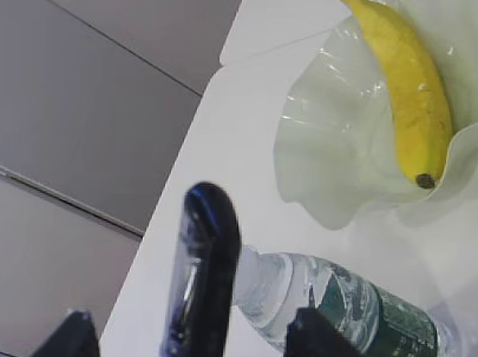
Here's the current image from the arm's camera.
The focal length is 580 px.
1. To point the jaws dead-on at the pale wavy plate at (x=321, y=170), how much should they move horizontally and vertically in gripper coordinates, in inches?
4.9 in to the right, 4.4 in down
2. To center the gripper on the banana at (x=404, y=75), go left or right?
Right
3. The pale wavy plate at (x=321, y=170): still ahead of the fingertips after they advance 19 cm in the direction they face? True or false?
True
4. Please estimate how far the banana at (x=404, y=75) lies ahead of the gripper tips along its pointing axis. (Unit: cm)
36.7 cm
